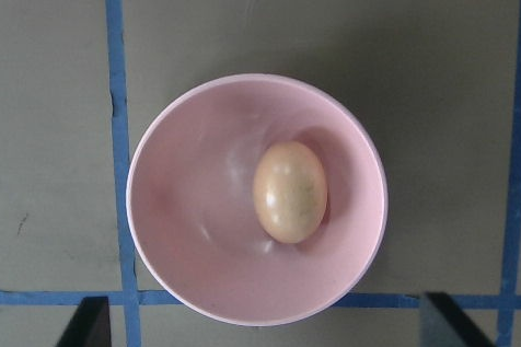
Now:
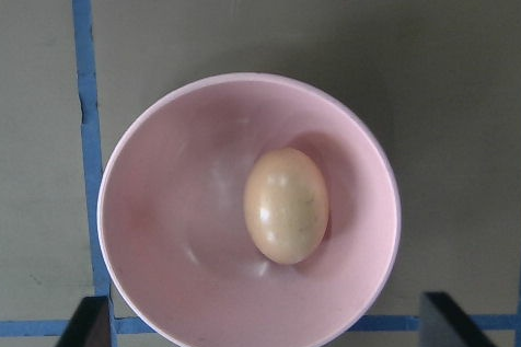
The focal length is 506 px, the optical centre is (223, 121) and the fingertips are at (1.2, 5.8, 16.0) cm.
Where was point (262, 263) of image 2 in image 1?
[267, 241]
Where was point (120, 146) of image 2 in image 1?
[146, 137]
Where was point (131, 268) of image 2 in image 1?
[154, 244]
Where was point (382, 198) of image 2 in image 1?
[373, 186]
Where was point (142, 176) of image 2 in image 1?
[165, 164]
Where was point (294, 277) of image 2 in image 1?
[296, 255]
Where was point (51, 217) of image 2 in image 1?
[84, 200]
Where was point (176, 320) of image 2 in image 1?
[192, 288]
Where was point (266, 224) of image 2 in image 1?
[271, 207]
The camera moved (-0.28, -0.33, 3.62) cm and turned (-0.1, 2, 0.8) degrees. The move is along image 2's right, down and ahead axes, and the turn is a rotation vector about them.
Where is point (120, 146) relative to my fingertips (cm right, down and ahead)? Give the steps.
Match in image 1: (146, 137)
Lens distortion: small, but the shift is too small to rely on once the turn is undone
Estimated depth ≈ 22.2 cm
Right of the camera = (x - centre x) × depth / focal length = (120 - 223) × 22.2 / 506 = -4.5 cm
Down from the camera = (y - centre y) × depth / focal length = (146 - 121) × 22.2 / 506 = 1.1 cm
Offset = (right, down, depth) - fingertips = (-4.5, 1.1, 22.2) - (1.2, 5.8, 16.0) = (-5.7, -4.7, 6.2) cm
If I closed now, would that point be between the fingertips? no
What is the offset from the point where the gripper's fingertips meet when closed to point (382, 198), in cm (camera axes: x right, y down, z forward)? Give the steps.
Match in image 1: (373, 186)
Lens distortion: small
Without the rotation = (373, 186) rotated by (0.1, -2, -0.8) degrees = (355, 183)
Parallax in x = 355 - 382 = -27 px
Pixels from centre = 355 - 223 = 132 px
Depth = (focal length × move right - pixels from centre × move ahead) / parallax = (506 × (-0.28) - 132 × 3.62) / (-27) = (-141.68 - 477.84) / (-27) = -619.52 / (-27) = 22.9 cm
Right of the camera = (x - centre x) × depth / focal length = (382 - 223) × 22.9 / 506 = 7.2 cm
Down from the camera = (y - centre y) × depth / focal length = (198 - 121) × 22.9 / 506 = 3.5 cm
Offset = (right, down, depth) - fingertips = (7.2, 3.5, 22.9) - (1.2, 5.8, 16.0) = (6.0, -2.3, 6.9) cm
If I closed now, would that point be between the fingertips? no
